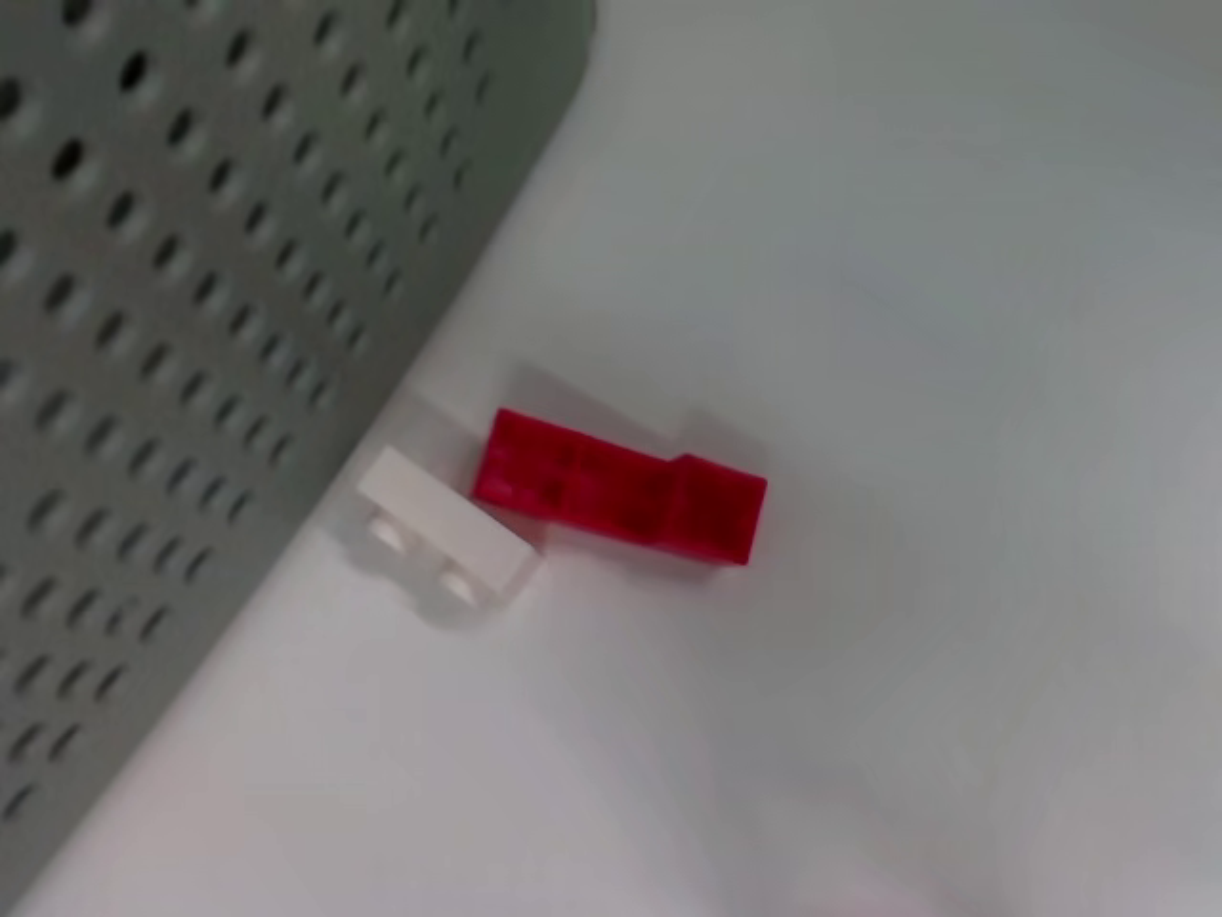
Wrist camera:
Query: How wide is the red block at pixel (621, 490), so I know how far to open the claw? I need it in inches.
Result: 0.6 in
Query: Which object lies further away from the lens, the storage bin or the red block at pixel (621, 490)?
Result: the red block
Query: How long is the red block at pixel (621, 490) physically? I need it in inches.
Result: 1.9 in
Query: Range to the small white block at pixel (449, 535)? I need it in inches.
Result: 7.5 in
